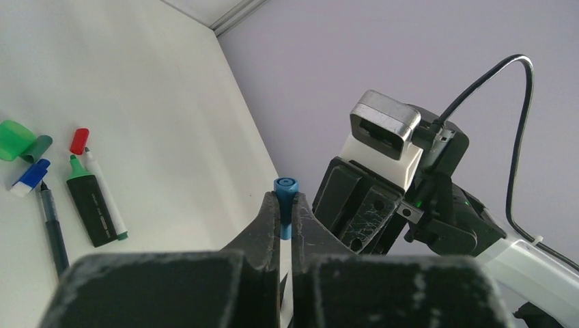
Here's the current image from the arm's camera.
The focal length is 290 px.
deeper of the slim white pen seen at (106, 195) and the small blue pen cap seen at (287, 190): slim white pen
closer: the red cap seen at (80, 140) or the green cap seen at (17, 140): green cap
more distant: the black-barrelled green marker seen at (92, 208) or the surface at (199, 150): surface at (199, 150)
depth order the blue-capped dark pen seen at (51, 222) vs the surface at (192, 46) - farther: surface at (192, 46)
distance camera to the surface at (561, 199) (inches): 23.5
